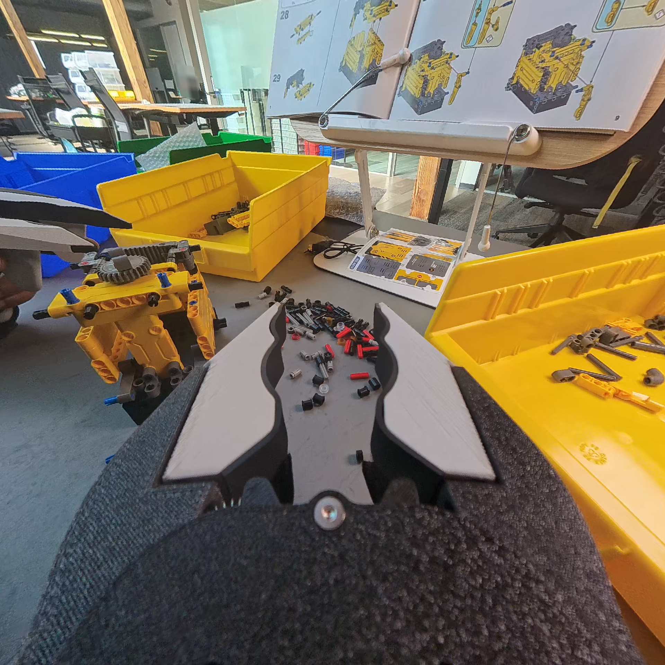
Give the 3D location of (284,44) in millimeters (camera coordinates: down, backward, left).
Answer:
(-336, -326, 56)

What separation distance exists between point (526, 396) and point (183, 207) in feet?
1.72

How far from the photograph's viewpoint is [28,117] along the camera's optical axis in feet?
12.67

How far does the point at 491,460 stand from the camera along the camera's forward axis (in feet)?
0.21

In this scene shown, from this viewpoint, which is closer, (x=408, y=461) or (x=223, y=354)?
(x=408, y=461)

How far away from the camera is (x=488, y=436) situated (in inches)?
2.76

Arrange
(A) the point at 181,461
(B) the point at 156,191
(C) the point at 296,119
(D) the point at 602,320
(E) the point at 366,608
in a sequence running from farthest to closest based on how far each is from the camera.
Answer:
(B) the point at 156,191 > (C) the point at 296,119 > (D) the point at 602,320 > (A) the point at 181,461 > (E) the point at 366,608

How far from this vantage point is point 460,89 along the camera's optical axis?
24.2 centimetres

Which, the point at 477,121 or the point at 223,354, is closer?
the point at 223,354

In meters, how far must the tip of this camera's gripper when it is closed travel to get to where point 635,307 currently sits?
0.35

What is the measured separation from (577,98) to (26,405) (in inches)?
18.97

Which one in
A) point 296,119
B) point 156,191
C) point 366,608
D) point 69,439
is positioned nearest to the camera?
point 366,608

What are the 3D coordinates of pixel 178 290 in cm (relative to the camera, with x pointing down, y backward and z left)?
(-2.6, -17.4, 9.6)

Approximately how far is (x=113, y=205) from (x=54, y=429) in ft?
0.94

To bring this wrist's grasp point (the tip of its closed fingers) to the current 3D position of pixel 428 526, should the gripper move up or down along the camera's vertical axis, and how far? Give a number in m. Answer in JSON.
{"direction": "down", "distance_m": 0.049}

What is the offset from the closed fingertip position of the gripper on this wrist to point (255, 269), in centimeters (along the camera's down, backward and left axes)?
(-6.3, -19.0, 9.5)

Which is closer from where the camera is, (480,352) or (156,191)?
(480,352)

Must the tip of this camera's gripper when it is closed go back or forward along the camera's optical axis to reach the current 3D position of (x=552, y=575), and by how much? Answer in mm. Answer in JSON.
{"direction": "back", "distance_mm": 105}

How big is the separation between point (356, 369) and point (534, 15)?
1.009 ft

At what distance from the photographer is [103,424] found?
0.21 metres

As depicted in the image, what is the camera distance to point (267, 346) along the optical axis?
101 mm

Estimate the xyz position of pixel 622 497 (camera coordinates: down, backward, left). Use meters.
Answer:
(0.098, -0.167, -0.173)

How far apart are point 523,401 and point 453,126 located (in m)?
0.24

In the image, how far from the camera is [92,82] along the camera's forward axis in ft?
8.12

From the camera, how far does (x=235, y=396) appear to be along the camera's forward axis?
81 mm

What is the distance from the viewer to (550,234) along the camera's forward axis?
186.6 cm

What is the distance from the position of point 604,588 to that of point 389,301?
0.30 m
